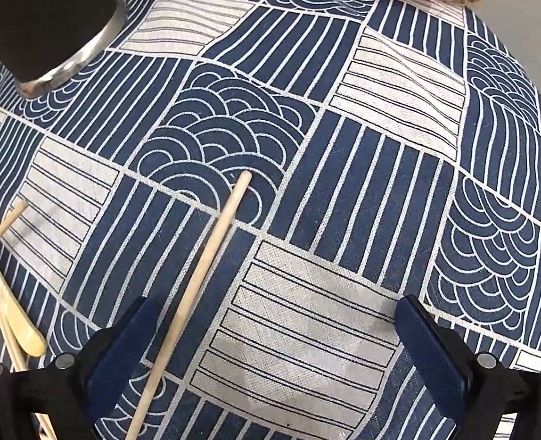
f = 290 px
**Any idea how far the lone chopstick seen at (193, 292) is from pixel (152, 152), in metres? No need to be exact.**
0.07

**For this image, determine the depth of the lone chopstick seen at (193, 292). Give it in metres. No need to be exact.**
0.11

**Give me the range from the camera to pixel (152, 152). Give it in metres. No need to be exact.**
0.13

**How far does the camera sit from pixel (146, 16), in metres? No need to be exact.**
0.16

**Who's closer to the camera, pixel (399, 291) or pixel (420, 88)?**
pixel (399, 291)

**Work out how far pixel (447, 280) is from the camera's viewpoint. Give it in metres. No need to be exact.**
0.11

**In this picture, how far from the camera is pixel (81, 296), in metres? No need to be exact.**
0.11

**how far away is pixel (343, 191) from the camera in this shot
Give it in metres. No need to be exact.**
0.12

